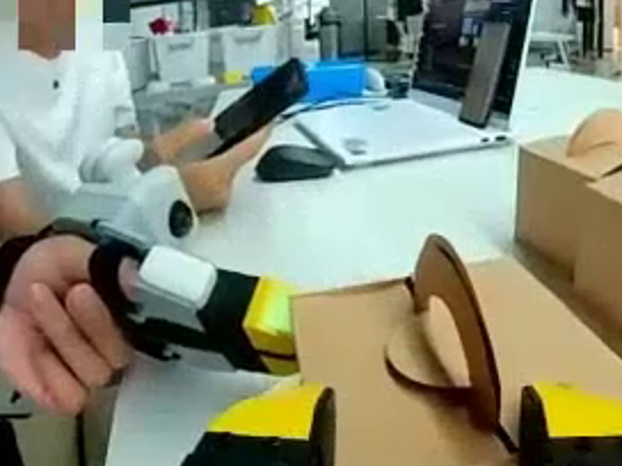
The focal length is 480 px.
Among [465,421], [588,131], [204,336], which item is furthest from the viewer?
[588,131]

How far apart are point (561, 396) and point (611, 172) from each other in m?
0.227

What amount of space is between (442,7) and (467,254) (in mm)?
619

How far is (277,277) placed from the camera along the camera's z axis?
1.214ft

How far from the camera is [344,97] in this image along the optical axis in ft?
3.441

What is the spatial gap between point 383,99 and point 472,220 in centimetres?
60.5

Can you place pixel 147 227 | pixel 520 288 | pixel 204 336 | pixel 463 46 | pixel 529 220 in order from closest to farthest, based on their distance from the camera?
pixel 520 288
pixel 204 336
pixel 147 227
pixel 529 220
pixel 463 46

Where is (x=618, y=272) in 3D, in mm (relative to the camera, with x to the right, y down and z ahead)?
(173, 28, 235)

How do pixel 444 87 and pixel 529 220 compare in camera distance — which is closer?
pixel 529 220

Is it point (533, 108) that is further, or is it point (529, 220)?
point (533, 108)

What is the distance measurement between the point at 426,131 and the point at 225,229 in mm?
366

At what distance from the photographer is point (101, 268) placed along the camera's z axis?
0.216 m

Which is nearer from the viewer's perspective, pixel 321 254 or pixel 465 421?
pixel 465 421

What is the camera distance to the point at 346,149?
62.4cm

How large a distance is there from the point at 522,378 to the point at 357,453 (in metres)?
0.050

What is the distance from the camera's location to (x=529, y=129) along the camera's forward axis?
70.0 centimetres

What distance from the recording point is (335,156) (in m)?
0.621

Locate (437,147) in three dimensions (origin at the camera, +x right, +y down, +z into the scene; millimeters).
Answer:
(165, -112, 609)

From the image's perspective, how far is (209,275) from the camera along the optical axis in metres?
0.204

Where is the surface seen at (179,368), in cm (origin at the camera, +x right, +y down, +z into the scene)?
(-8.2, 8.2, 27.8)

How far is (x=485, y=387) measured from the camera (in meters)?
0.115

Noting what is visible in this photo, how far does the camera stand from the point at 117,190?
0.248m

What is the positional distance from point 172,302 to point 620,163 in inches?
10.98
